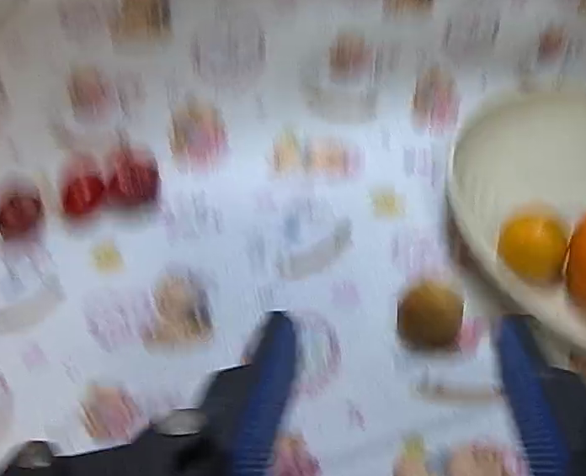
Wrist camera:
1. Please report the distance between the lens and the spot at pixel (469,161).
23.9 cm
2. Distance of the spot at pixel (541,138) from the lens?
26.3 cm
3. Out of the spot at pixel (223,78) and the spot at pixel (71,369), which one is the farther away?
the spot at pixel (223,78)
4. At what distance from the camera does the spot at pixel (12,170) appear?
24.2 cm
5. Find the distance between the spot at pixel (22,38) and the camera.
20.3 cm
